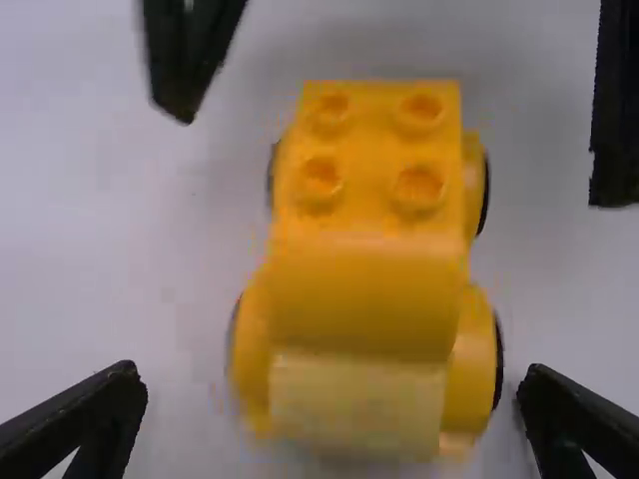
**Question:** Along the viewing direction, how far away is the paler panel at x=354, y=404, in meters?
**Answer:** Estimated at 0.074 m.

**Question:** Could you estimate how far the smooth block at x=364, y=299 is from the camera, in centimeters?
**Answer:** The camera is 6.7 cm from the smooth block at x=364, y=299.

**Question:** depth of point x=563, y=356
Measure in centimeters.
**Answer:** Its depth is about 10.8 cm.

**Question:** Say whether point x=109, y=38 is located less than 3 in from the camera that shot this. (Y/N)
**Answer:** N

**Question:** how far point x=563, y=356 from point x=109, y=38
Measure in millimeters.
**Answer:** roughly 233 mm

